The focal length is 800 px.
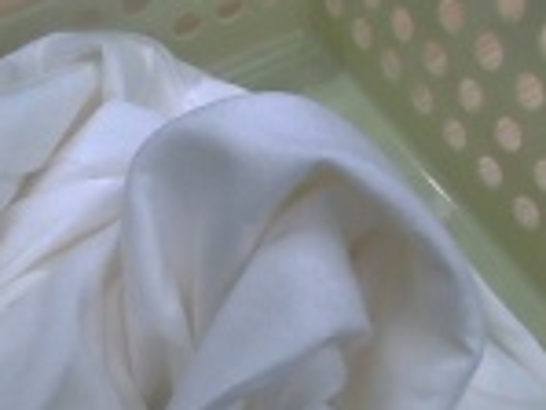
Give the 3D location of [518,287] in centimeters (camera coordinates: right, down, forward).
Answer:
(6.6, 2.3, 22.0)

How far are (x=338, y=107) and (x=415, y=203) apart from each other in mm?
117

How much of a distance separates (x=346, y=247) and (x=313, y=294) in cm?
1.4

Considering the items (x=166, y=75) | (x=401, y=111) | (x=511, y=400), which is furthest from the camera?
(x=401, y=111)

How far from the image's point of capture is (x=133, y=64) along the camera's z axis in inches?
7.87

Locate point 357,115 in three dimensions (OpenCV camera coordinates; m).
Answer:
(0.026, -0.028, 0.251)

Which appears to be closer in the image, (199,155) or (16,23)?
(199,155)

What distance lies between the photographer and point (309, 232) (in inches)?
5.65

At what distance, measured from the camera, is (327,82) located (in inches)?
10.16

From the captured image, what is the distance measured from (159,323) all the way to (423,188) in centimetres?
11.3

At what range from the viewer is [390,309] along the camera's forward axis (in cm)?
15.0

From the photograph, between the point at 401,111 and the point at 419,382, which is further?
the point at 401,111

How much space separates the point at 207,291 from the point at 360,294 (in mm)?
29

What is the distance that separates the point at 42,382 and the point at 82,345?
11 mm

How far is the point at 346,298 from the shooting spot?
0.138 m

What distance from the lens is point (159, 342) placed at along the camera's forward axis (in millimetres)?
151

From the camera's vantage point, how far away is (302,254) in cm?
14.1

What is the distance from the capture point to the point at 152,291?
5.90 inches

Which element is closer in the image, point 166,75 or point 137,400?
point 137,400

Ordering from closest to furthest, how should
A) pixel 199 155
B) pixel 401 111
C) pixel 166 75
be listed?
pixel 199 155 → pixel 166 75 → pixel 401 111

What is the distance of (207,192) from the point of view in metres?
0.145

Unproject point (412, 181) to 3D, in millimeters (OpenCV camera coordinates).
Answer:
(41, -7, 239)
